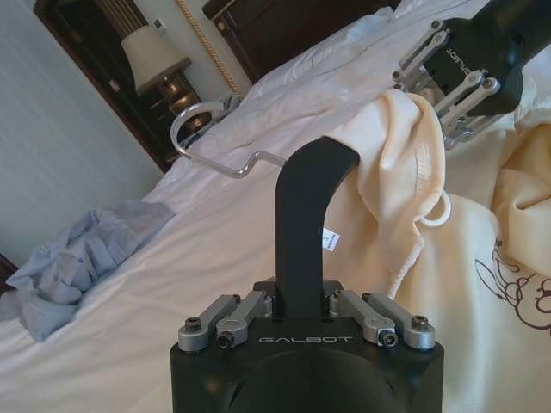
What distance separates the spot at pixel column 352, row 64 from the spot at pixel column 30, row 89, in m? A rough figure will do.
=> 3.08 meters
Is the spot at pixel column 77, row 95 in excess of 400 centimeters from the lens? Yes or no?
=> no
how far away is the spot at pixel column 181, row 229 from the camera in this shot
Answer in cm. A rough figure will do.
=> 69 centimeters
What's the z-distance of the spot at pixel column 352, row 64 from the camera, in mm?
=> 850 millimeters
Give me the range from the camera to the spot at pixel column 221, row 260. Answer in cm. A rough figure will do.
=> 49 centimeters
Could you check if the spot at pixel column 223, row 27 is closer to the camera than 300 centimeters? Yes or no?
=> yes
